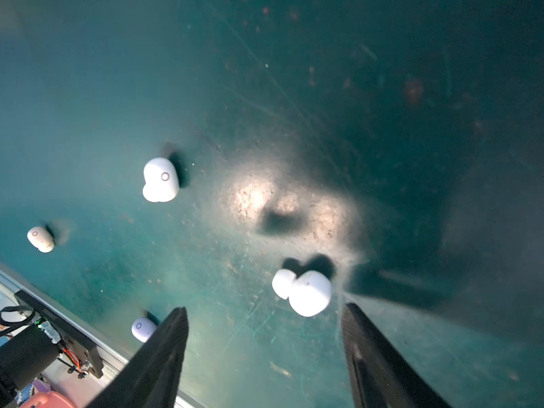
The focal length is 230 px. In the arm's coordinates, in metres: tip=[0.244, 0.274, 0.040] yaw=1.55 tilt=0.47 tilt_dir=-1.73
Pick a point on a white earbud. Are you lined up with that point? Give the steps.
White earbud: pixel (303, 291)
Where the gripper would land: (276, 275)
Gap right in the image: about 0.016 m
Gap up in the image: about 0.005 m (as if seen from straight overhead; perspective puts the point's pixel below the landing spot)
Image right, in the arm's axes = (cos(yaw), sin(yaw)) = (cos(1.55), sin(1.55)) = (0.021, 1.000)
Image up, in the arm's axes = (-sin(yaw), cos(yaw)) = (-1.000, 0.021)
Move = gap right * image right + gap up * image up = 0.016 * (0.021, 1.000) + 0.005 * (-1.000, 0.021) = (-0.005, 0.016) m
Goal = tip + move = (0.244, 0.274) + (-0.005, 0.016) = (0.239, 0.290) m
Length of the move = sqrt((-0.005)^2 + 0.016^2) = 0.017 m
Lined up (within 0.02 m)? 0.017 < 0.02, so yes
